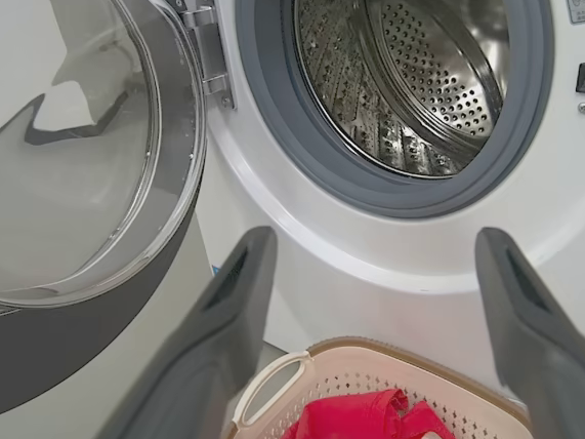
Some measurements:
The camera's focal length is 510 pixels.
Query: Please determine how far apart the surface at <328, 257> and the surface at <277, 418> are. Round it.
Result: Roughly 0.19 meters
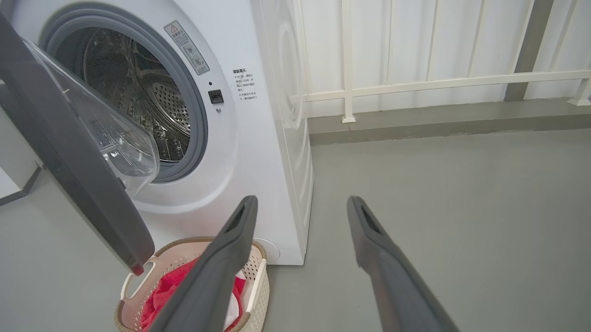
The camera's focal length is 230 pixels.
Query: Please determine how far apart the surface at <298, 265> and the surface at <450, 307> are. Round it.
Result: Roughly 0.38 meters
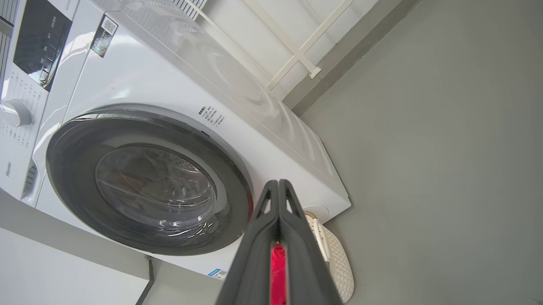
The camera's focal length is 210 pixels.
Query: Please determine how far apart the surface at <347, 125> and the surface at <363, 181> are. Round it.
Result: Roughly 0.34 meters
